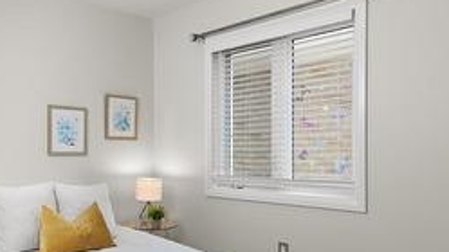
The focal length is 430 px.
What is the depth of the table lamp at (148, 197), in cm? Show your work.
Edges: (146, 176), (146, 219)
Real size: about 36.6 cm
Size in pixels = 219 - 176 = 43 px
Distance from the camera = focal length * real size / size in pixels = 430 * 36.6 / 43 = 366.0 cm
